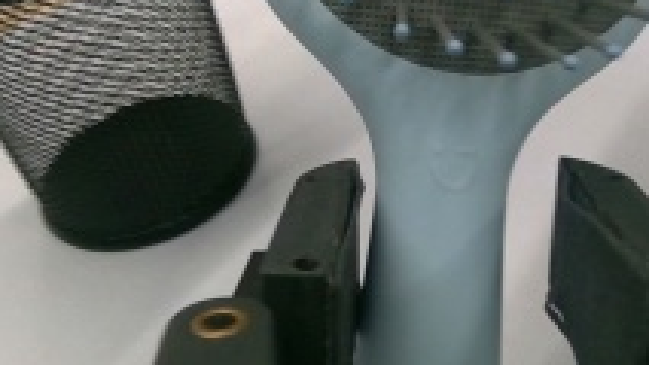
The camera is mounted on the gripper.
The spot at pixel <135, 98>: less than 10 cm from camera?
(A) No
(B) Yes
A
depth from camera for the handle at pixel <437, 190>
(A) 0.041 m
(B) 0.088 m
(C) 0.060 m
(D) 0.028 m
B
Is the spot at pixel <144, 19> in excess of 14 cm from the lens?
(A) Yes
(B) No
A
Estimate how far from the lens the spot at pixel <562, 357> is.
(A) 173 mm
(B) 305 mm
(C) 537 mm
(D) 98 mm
A
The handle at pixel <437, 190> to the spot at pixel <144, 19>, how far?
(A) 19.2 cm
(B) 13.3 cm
B
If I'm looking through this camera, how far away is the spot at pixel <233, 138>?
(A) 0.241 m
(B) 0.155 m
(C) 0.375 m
A
